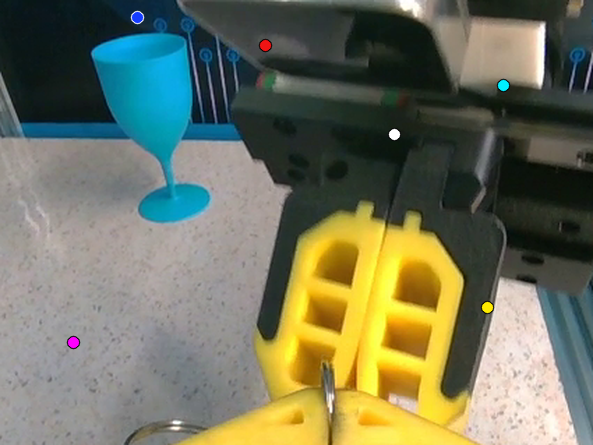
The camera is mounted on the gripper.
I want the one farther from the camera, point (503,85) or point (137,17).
point (137,17)

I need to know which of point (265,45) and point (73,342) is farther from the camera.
point (73,342)

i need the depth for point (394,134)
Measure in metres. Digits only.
0.125

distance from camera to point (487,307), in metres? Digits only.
0.111

